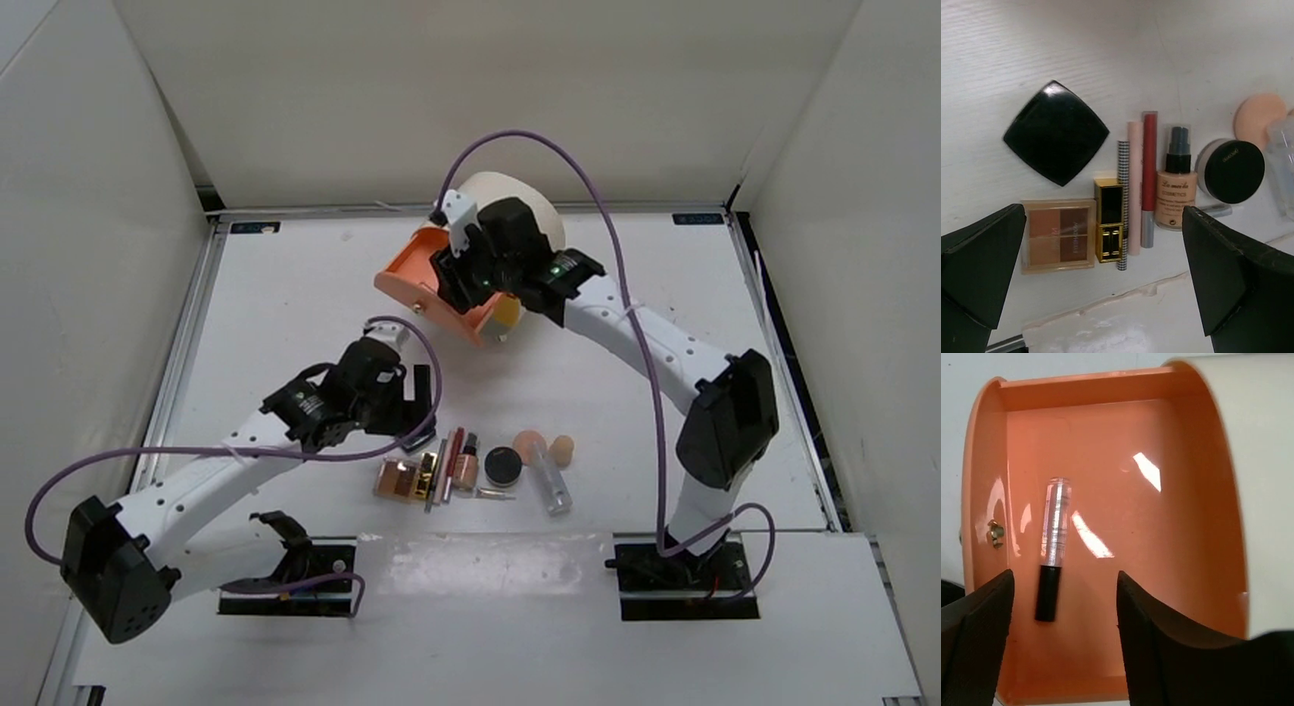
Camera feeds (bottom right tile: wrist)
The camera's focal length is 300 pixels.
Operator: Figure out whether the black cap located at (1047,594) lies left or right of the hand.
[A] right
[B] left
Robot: B
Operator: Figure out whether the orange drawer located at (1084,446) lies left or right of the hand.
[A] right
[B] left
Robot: A
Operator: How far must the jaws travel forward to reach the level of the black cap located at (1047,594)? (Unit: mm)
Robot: 10 millimetres
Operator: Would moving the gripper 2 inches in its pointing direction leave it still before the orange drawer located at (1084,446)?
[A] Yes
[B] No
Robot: A
